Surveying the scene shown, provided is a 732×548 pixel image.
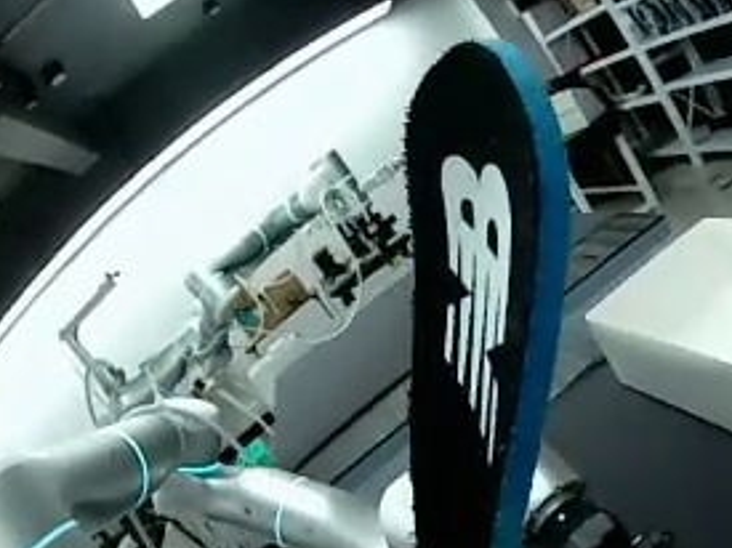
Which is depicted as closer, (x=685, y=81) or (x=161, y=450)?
(x=161, y=450)

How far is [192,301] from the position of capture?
15.149ft

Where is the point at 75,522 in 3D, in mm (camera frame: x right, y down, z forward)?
(-265, 192, 407)

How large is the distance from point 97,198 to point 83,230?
1.053 feet

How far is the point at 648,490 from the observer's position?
603 mm

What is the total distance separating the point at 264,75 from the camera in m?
4.530

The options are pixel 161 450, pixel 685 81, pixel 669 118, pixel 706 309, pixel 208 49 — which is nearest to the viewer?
pixel 161 450

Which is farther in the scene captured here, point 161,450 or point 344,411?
point 344,411

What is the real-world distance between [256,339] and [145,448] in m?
4.016

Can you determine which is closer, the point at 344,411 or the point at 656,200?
the point at 344,411

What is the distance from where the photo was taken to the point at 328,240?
4.458 metres

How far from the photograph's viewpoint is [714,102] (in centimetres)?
365.1

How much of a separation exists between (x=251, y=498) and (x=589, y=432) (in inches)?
20.44

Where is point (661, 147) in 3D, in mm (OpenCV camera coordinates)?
(2337, -1154, 4096)

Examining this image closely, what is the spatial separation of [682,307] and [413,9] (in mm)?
4710

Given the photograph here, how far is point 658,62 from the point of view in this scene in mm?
3712

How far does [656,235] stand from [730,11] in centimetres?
236.8

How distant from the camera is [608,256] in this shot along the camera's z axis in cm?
136.5

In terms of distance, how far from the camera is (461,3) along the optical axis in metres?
4.819

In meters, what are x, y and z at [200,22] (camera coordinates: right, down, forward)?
(-1.523, -2.229, 4.424)

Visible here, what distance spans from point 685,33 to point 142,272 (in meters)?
4.462

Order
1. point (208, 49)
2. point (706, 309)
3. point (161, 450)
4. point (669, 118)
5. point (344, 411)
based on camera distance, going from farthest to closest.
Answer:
point (208, 49), point (669, 118), point (344, 411), point (706, 309), point (161, 450)

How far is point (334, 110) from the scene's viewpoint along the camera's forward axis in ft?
15.554
